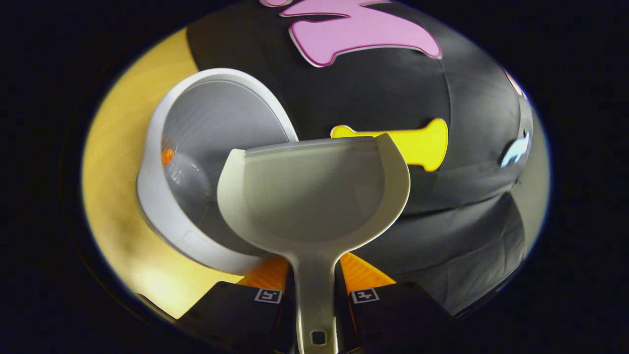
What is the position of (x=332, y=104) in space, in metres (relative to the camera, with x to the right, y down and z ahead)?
(0.035, -0.176, 0.284)

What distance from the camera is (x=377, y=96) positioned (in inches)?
9.70

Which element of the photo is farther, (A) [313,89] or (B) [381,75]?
(A) [313,89]

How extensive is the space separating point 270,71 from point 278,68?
1.9 cm

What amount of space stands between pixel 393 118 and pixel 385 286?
32.3 centimetres

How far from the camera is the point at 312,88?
263mm

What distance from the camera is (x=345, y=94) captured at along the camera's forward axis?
0.26 metres

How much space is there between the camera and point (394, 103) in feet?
0.82

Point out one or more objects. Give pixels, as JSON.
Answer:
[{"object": "ribbed white bin", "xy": [216, 113]}, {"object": "scoop-shaped dustpan", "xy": [314, 196]}]

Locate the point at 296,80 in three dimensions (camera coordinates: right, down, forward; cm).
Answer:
(-3.8, -22.6, 25.3)

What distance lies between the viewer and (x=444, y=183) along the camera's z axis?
0.37 meters

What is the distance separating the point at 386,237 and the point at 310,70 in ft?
2.04

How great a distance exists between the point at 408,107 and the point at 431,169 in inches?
8.12

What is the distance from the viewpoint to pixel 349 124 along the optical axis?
1.026 ft

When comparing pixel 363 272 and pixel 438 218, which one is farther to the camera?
pixel 438 218

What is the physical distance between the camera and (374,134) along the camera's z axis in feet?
1.03

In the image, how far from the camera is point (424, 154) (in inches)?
12.34

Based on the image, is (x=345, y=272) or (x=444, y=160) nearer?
(x=345, y=272)
